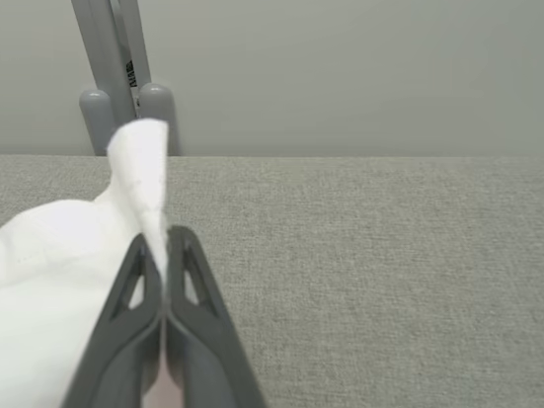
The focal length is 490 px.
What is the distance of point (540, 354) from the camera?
0.239m

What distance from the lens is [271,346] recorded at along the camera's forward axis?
22.5 centimetres

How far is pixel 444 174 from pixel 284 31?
9.82 inches

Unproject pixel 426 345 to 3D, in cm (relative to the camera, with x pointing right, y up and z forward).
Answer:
(6.4, -6.0, 23.5)

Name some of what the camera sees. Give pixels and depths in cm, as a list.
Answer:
- grey post [100,2]: 46.5 cm

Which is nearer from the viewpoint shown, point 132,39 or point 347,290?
point 347,290

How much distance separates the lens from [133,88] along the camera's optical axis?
21.64 inches

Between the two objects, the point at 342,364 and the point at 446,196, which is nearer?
the point at 342,364

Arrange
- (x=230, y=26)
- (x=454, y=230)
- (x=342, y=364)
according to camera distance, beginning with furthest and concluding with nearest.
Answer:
(x=230, y=26)
(x=454, y=230)
(x=342, y=364)

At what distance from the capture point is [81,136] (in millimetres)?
591

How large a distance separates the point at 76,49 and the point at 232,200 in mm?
331

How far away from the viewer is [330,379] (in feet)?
0.718

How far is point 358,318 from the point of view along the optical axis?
0.788 ft

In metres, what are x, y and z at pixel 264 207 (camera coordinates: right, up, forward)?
(-0.005, -0.002, 0.283)

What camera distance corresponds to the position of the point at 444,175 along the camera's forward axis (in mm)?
314

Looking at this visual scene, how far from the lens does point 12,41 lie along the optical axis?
481mm

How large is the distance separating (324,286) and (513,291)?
0.087 m

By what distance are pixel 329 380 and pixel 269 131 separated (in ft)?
1.338
